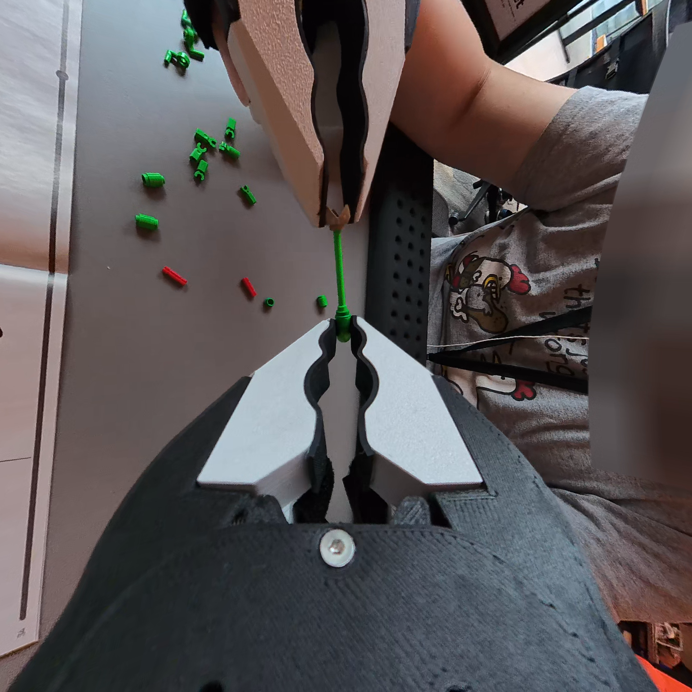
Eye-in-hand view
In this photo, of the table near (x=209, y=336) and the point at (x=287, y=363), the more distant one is the table near (x=209, y=336).
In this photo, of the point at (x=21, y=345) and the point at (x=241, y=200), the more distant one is the point at (x=241, y=200).
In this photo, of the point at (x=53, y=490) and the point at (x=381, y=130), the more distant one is the point at (x=53, y=490).
